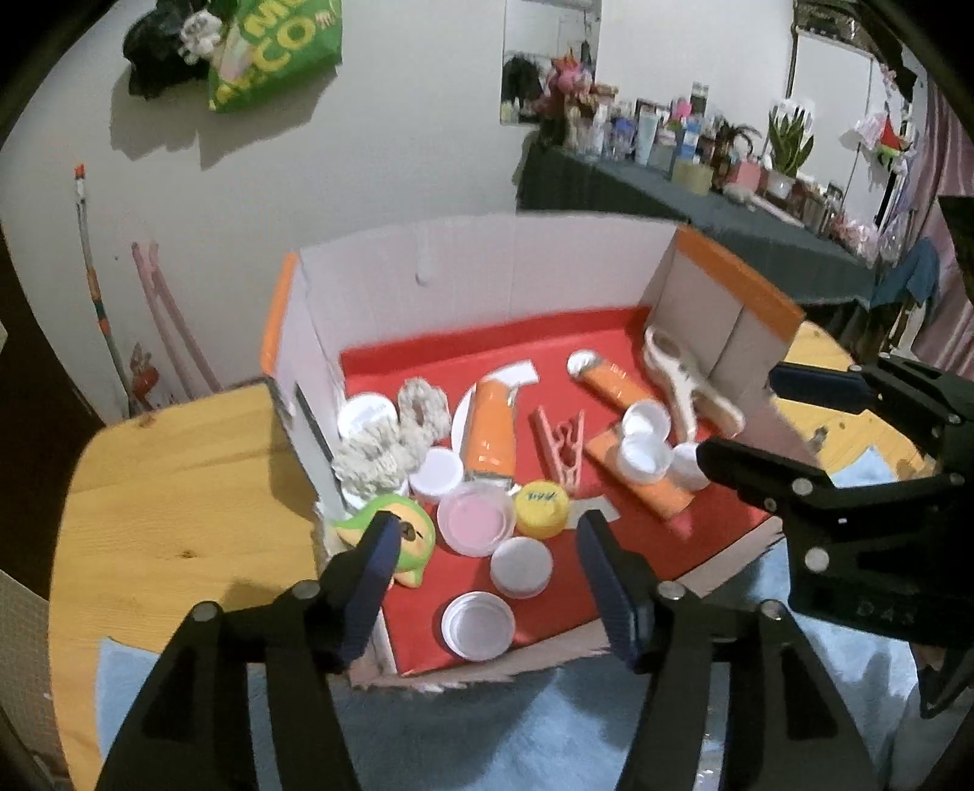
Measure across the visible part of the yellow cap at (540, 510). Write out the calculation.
Real size: about 2.8 cm
Edge pixels: (515, 512), (570, 508)
Size in the image = sqrt((570 - 515)^2 + (512 - 508)^2) = 55 px
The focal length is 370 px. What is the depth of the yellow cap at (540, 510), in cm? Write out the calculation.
Depth = focal length * real size / size in the image = 370 * 2.8 / 55 = 18.8 cm
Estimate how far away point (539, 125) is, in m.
0.781
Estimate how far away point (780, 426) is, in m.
0.187
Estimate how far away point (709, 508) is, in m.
0.188
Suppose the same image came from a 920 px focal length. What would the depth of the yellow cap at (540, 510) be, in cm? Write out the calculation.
Depth = focal length * real size / size in the image = 920 * 2.8 / 55 = 46.8 cm
